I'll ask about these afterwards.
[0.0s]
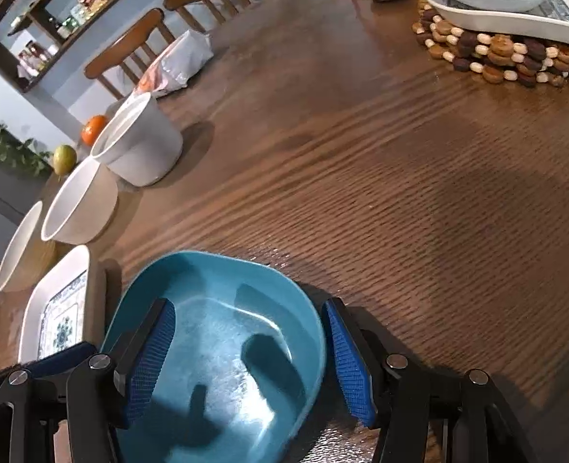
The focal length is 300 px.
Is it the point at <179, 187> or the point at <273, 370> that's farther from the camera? the point at <179, 187>
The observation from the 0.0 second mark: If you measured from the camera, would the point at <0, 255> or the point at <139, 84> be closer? the point at <139, 84>
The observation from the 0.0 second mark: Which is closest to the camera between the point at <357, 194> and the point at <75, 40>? the point at <357, 194>
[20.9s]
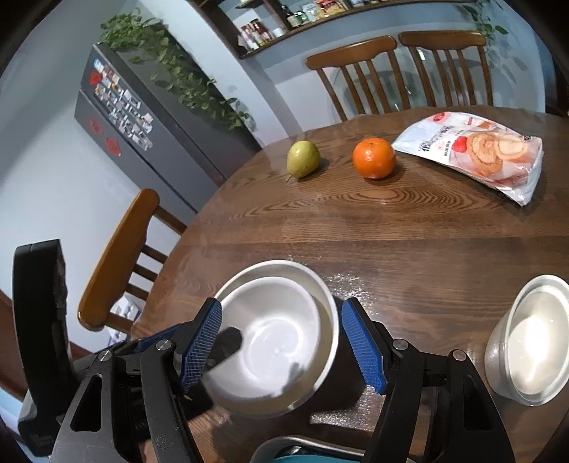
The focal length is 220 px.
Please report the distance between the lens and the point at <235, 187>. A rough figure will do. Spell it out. fifty centimetres
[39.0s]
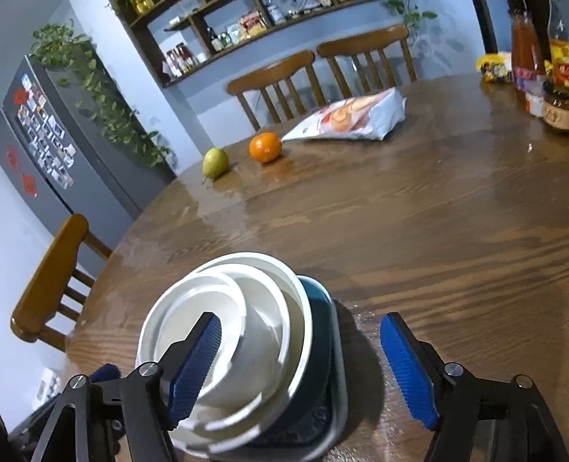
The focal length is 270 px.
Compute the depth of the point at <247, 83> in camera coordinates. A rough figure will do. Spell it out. one hundred eleven centimetres
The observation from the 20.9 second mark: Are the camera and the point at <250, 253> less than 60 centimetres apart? yes
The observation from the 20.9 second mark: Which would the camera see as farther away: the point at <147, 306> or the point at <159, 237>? the point at <159, 237>
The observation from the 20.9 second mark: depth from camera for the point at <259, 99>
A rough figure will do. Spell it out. one hundred five centimetres
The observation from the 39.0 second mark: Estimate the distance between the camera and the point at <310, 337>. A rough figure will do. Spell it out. twelve centimetres
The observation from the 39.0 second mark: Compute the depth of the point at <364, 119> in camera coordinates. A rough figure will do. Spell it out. thirty-five centimetres
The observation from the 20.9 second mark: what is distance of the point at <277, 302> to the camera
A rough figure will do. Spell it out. eighteen centimetres
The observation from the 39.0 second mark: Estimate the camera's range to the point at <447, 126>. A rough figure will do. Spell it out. thirty-four centimetres
